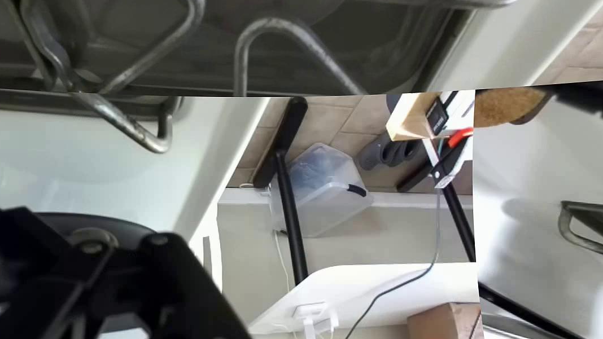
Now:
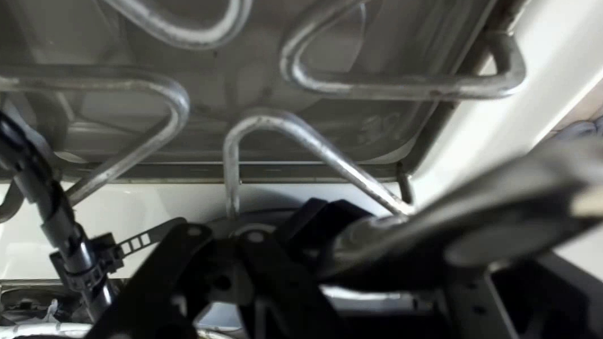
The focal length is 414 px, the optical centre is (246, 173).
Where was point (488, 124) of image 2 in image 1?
[487, 56]
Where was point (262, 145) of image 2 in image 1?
[270, 73]
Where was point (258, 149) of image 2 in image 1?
[263, 76]
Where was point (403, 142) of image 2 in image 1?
[407, 77]
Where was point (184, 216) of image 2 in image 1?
hidden
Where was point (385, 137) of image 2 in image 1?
[389, 71]
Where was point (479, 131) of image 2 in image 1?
[478, 64]
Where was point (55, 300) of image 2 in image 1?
hidden
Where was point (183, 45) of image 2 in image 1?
out of view
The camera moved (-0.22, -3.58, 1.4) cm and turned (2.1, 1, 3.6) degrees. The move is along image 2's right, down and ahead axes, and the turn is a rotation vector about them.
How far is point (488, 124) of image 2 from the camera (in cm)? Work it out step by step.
Match in image 1: (487, 56)
Lens distortion: small
Corrected for the turn = (487, 56) rotated by (-2.1, -1, -3.6) degrees = (468, 59)
Disparity in y = 59 - 124 = -65 px
Pixels from centre = 59 - 173 = -114 px
Depth = (focal length * move down - pixels from centre * move ahead) / disparity = (414 * (-3.58) - (-114) * 1.4) / (-65) = (-1482.12 - (-159.6)) / (-65) = -1322.52 / (-65) = 20.3 cm
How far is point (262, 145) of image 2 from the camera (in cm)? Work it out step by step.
Match in image 1: (270, 73)
Lens distortion: small
Corrected for the turn = (270, 73) rotated by (-2.1, -1, -3.6) degrees = (257, 88)
Disparity in y = 88 - 145 = -57 px
Pixels from centre = 88 - 173 = -85 px
Depth = (focal length * move down - pixels from centre * move ahead) / disparity = (414 * (-3.58) - (-85) * 1.4) / (-57) = (-1482.12 - (-119)) / (-57) = -1363.12 / (-57) = 23.9 cm
